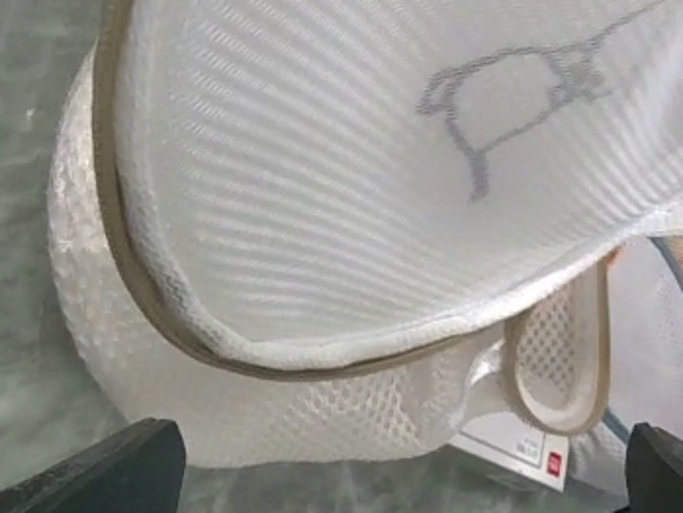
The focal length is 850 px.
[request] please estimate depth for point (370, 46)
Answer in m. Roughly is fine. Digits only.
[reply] 0.12
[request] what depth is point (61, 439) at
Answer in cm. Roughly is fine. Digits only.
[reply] 30
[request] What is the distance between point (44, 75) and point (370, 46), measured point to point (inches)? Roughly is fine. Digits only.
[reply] 9
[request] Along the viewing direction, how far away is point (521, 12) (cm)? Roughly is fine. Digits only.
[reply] 13
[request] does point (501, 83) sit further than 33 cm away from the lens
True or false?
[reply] False.
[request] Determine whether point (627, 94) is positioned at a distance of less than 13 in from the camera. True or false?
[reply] True.
